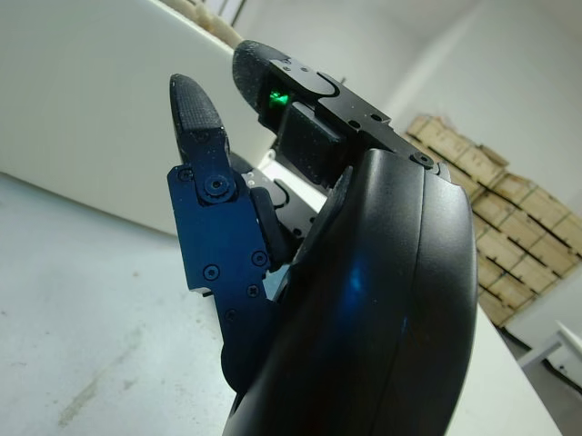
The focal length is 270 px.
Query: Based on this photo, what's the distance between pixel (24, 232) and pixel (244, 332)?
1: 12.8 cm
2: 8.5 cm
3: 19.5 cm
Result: 3
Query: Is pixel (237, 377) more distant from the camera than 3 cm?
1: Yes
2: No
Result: 1
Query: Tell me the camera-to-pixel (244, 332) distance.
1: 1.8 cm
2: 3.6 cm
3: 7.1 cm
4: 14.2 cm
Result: 3
